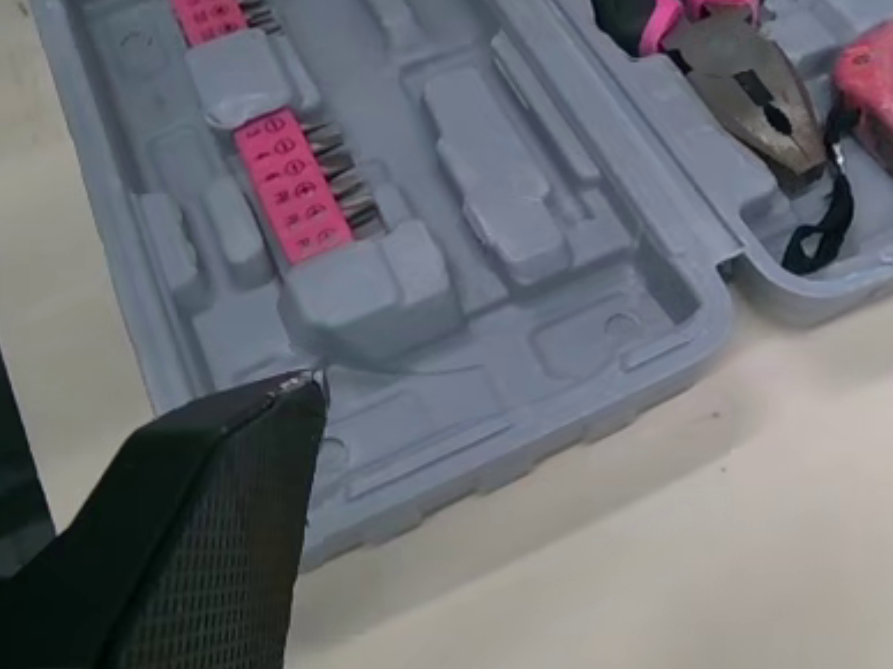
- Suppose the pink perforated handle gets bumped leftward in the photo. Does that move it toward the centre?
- no
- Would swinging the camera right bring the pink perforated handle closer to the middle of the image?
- no
